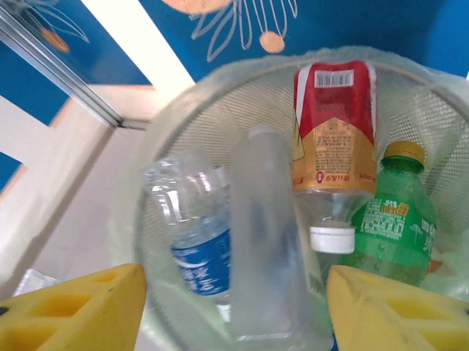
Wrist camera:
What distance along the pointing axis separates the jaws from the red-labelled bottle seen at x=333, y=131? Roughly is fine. about 0.11 m
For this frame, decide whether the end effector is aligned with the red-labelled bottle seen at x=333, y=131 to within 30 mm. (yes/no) no
